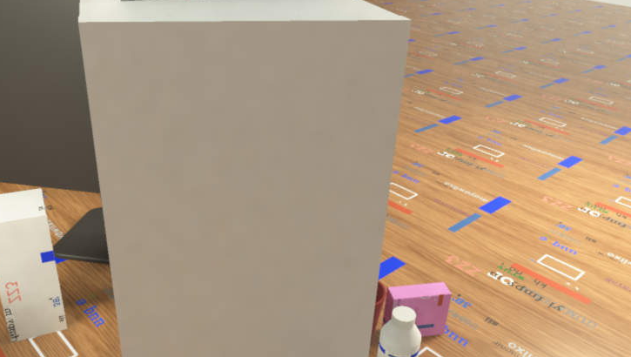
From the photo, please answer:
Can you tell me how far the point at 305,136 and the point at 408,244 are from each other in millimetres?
669

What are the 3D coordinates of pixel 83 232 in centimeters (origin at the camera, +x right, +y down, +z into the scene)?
(-42.2, 9.7, 103.8)

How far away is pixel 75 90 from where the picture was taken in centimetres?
92.5

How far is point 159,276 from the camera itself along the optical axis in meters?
0.47

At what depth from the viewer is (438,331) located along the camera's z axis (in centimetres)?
84.8

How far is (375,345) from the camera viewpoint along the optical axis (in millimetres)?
825

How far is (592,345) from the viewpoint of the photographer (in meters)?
0.85

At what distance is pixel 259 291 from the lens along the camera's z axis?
0.51 meters

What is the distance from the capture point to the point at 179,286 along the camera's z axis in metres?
0.48

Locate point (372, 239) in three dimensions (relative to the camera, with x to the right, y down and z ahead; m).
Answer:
(0.054, 0.057, 0.525)

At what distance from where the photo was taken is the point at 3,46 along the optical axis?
907mm

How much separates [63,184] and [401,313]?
25.31 inches

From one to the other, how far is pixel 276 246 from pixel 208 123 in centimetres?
13.0

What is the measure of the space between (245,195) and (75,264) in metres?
0.63

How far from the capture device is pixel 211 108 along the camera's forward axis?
41.7cm

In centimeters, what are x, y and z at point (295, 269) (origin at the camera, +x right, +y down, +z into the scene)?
(-1.8, 8.2, 50.9)
